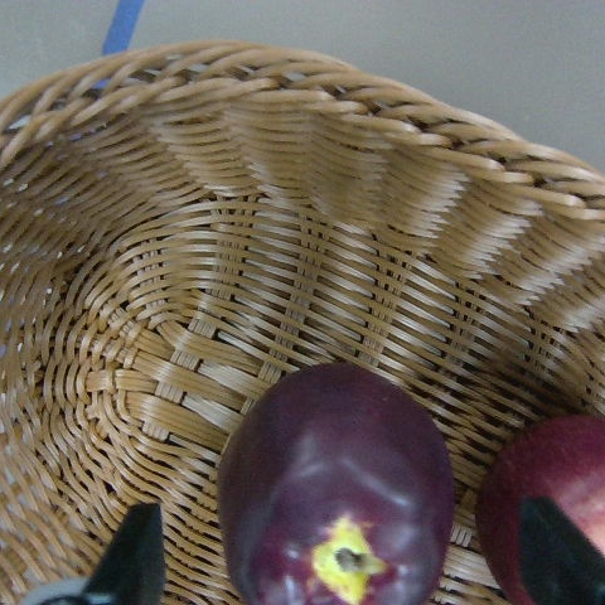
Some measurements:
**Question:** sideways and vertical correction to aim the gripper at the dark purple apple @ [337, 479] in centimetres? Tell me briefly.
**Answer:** Shift it 0.0 centimeters to the right and 0.9 centimeters up.

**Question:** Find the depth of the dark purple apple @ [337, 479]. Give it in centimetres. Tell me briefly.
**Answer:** Roughly 16.1 centimeters from the viewpoint.

